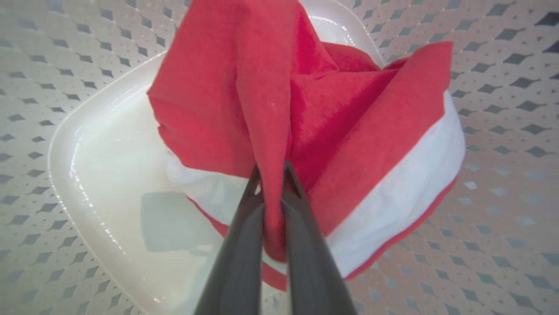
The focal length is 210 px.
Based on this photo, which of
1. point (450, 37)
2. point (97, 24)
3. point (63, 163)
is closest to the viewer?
point (97, 24)

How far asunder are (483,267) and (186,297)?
192mm

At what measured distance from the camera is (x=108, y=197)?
0.487ft

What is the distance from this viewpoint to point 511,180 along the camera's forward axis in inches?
4.30

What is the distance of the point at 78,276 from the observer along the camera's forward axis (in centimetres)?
12.1

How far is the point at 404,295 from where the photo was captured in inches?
4.60

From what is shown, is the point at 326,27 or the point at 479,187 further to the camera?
the point at 326,27

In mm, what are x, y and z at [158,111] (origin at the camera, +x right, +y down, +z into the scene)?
(-68, -22, 119)

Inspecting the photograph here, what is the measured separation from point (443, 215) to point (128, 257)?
0.22 metres

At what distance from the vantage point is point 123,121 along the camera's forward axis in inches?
5.64

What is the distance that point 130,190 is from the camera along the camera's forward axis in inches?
5.95

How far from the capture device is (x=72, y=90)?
4.55 inches

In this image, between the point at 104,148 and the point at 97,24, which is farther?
the point at 104,148

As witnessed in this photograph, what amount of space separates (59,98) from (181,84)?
0.243 feet

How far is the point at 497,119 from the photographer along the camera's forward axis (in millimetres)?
112

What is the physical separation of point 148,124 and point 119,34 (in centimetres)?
5.9

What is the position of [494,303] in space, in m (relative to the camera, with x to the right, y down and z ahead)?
(0.099, 0.071, 0.091)

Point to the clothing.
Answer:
[262,96]
